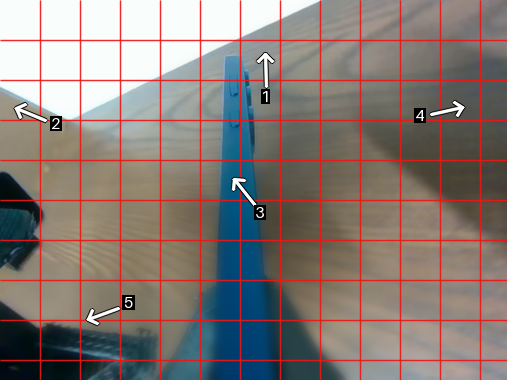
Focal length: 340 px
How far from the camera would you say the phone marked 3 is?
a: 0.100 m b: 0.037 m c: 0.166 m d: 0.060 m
a

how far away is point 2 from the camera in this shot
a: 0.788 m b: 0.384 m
a

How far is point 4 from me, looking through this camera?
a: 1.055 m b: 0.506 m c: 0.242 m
c

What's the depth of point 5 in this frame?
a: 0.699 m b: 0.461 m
b

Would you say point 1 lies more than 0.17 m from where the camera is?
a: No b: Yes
b

